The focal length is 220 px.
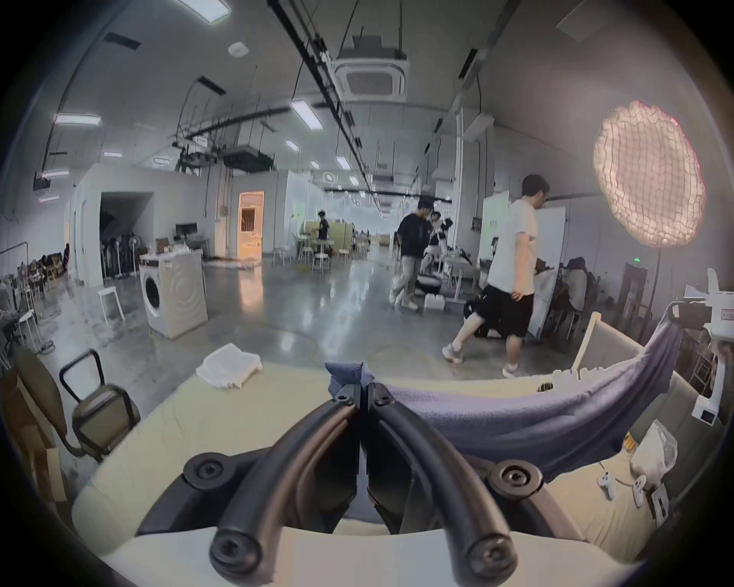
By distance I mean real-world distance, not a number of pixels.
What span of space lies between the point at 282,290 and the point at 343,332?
1.869 meters

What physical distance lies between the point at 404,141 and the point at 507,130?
3653mm

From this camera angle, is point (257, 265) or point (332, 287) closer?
point (332, 287)

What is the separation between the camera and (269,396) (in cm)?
70.1

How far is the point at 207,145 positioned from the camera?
14.537ft

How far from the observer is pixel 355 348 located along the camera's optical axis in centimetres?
205.9

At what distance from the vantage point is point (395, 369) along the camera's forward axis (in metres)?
1.747

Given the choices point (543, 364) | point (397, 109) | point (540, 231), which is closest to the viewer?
point (543, 364)

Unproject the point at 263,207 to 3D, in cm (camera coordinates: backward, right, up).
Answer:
(-612.8, -333.1, 279.2)

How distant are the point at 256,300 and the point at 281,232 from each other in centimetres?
399.4

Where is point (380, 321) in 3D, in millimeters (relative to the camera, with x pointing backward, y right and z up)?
(-2724, 166, -350)

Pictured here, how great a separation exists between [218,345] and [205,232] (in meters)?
6.109

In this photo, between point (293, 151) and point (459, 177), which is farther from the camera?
point (293, 151)

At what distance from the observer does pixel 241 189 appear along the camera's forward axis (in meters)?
5.963

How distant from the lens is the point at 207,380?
2.291 ft

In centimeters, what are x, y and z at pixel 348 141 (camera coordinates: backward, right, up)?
(-484.6, -49.6, 408.7)

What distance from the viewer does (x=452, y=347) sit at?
188.8 centimetres

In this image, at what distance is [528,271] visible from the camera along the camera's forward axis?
4.275ft

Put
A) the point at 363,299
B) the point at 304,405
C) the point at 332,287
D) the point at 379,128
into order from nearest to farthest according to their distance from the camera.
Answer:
1. the point at 304,405
2. the point at 363,299
3. the point at 332,287
4. the point at 379,128

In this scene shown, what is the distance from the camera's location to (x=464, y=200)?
5.120 metres

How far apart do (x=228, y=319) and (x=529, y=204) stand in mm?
3263

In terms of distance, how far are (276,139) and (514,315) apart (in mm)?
8358

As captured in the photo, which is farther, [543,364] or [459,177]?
[459,177]
